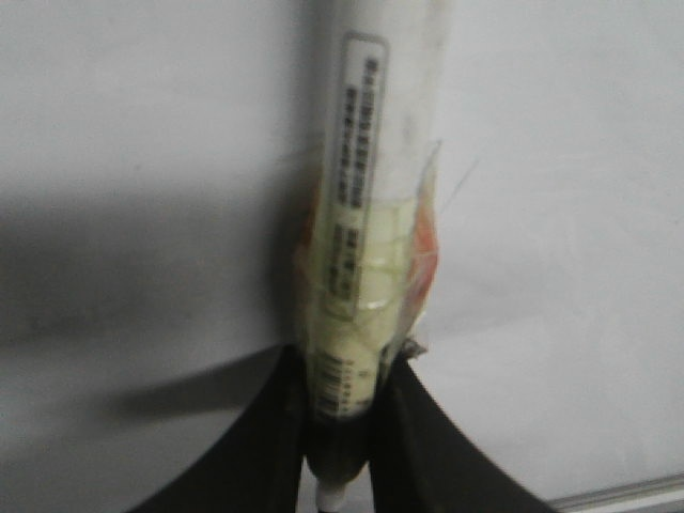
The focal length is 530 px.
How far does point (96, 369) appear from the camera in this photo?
11.7 centimetres

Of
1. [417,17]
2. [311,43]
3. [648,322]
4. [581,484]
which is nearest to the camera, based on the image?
[417,17]

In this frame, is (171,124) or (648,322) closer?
(171,124)

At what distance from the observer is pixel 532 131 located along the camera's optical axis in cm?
10.3

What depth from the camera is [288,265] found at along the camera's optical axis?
111mm

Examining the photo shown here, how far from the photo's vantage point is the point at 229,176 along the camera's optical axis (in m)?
0.10

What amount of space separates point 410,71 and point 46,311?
8.6 cm

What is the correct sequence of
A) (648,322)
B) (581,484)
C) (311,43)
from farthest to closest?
(581,484), (648,322), (311,43)

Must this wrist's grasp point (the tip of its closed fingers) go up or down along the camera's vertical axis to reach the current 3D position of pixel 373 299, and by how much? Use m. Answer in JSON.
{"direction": "up", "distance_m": 0.023}

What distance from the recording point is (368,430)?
10.2cm

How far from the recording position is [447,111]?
97mm

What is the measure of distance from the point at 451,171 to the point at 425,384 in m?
0.06

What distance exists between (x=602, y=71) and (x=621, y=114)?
0.037ft

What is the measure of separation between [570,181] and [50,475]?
14.1 cm

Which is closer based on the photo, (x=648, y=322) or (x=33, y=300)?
(x=33, y=300)

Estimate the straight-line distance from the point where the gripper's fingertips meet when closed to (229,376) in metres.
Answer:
0.03

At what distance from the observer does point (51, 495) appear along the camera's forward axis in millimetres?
137

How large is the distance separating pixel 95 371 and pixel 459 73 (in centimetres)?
9.8

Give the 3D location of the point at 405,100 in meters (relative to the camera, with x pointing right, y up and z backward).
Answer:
(0.008, 0.018, -0.070)

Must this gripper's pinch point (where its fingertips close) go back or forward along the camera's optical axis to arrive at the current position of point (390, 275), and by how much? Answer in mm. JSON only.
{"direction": "back", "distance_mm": 33}

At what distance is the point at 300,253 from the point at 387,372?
27mm

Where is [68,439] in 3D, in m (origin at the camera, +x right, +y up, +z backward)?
(-0.065, -0.049, -0.127)

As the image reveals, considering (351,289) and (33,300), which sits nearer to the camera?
(351,289)

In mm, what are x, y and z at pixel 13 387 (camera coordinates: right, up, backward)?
(-72, -33, -116)

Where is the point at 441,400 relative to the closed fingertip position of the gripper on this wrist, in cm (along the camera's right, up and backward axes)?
(2.7, -1.2, -2.7)

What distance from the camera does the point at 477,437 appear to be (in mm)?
156

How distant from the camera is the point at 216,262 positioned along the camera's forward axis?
0.11 metres
